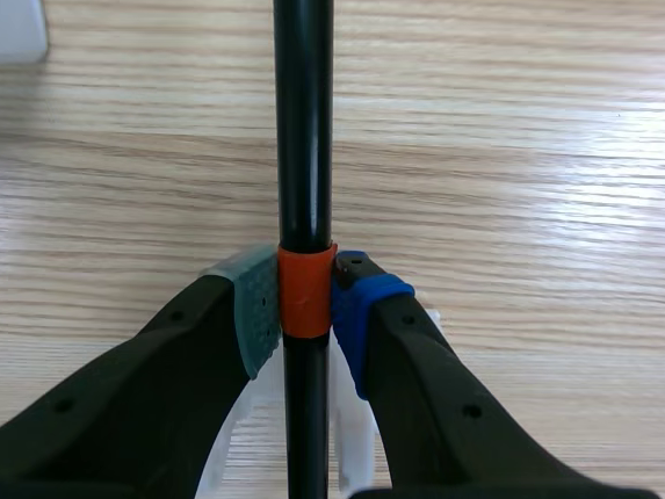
[request] What is the depth value of the surface at 413,353 in mm?
[reply] 76 mm
[request] Can you measure the surface at 638,455 to the surface at 597,370 in mm?
[reply] 64 mm
[request] How do the surface at 597,370 and the surface at 247,142 compare, which is closer to the camera?
[reply] The surface at 247,142
[request] Say the depth of the surface at 638,455. Report lengths in mm.
[reply] 215 mm
[request] What's the additional depth of the surface at 72,190 compared with the surface at 49,8 in mm?
[reply] 24 mm
[request] is the surface at 565,63 further away than 60 mm from cam
Reply YES or NO.
[reply] YES
